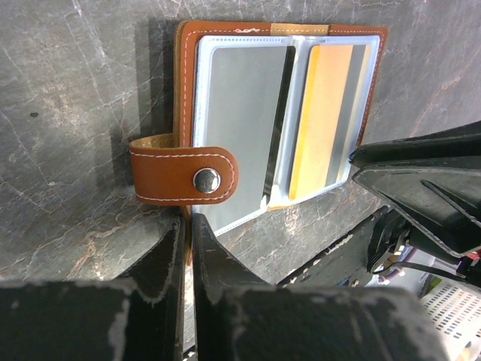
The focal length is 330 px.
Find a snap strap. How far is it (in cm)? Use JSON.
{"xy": [185, 177], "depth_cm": 12.0}
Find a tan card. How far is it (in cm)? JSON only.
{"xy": [320, 113], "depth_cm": 17.7}
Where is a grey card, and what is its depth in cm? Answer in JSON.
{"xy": [240, 105], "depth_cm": 13.9}
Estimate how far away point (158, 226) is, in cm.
15.1
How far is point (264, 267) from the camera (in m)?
0.23
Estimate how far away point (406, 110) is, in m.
0.29
